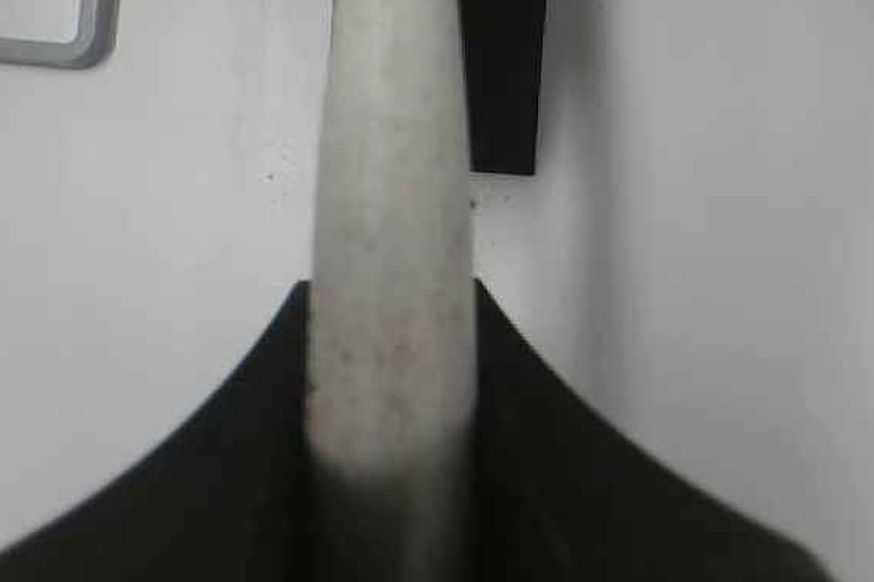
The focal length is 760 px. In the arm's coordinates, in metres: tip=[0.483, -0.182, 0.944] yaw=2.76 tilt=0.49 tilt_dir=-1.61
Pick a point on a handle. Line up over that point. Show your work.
Handle: at (388, 178)
Where the gripper would land: (390, 339)
Offset right in the picture: about 0.007 m
Offset up in the picture: about 0.025 m
Picture right, in the arm's axes = (cos(yaw), sin(yaw)) = (cos(2.76), sin(2.76)) = (-0.928, 0.372)
Picture up, in the arm's axes = (-sin(yaw), cos(yaw)) = (-0.372, -0.928)
Move = offset right * picture right + offset up * picture up = 0.007 * (-0.928, 0.372) + 0.025 * (-0.372, -0.928) = (-0.016, -0.021) m
New position = tip + move = (0.483, -0.182) + (-0.016, -0.021) = (0.467, -0.203) m
Distance to move = sqrt((-0.016)^2 + (-0.021)^2) = 0.026 m
Lined up to begin with (within 0.02 m)? 0.026 >= 0.02, so no
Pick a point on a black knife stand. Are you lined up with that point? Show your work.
Black knife stand: at (507, 5)
Where the gripper would land: (390, 339)
Offset right in the picture: about 0.018 m
Offset up in the picture: about 0.095 m
Picture right, in the arm's axes = (cos(yaw), sin(yaw)) = (cos(2.76), sin(2.76)) = (-0.928, 0.372)
Picture up, in the arm's axes = (-sin(yaw), cos(yaw)) = (-0.372, -0.928)
Move = offset right * picture right + offset up * picture up = 0.018 * (-0.928, 0.372) + 0.095 * (-0.372, -0.928) = (-0.052, -0.081) m
New position = tip + move = (0.483, -0.182) + (-0.052, -0.081) = (0.431, -0.263) m
Distance to move = sqrt((-0.052)^2 + (-0.081)^2) = 0.096 m
Lined up (within 0.02 m)? 0.096 >= 0.02, so no
